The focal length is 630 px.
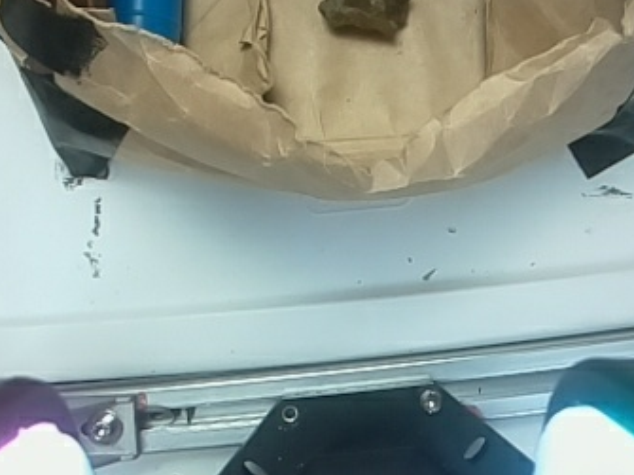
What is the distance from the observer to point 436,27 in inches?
11.14

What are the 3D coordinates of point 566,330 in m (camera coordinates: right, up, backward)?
(0.111, -0.041, -0.282)

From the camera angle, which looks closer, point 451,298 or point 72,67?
point 72,67

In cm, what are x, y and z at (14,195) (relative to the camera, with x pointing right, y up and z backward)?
(-13.9, 1.9, -28.0)

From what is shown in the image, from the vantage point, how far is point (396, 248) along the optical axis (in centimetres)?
28.2

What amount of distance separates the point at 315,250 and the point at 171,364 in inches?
3.23

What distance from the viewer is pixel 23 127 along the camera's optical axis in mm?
280

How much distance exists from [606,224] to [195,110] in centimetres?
20.3

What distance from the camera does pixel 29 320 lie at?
28.0 centimetres

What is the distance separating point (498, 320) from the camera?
282mm

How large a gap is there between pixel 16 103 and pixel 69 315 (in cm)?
10.1

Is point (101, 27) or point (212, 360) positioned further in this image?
point (212, 360)

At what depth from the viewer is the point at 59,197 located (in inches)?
11.02

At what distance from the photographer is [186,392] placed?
11.04 inches

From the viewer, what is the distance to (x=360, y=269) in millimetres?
281

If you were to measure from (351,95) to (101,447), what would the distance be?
193 mm
